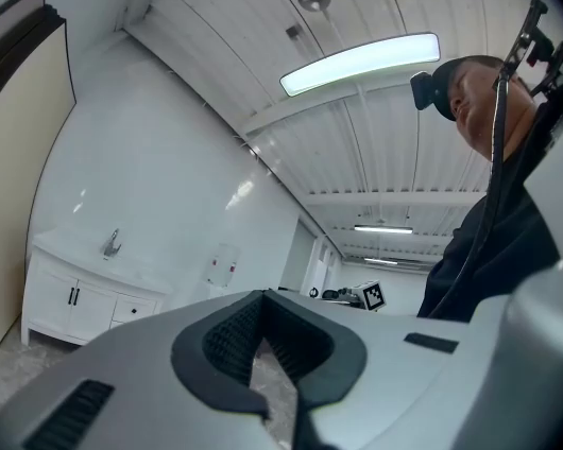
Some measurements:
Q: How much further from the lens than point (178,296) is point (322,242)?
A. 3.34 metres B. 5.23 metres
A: A.
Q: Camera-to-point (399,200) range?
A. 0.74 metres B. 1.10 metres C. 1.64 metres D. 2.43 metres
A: D.
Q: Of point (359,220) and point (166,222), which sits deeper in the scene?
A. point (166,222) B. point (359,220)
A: B.
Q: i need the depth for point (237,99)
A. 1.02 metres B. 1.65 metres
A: B.
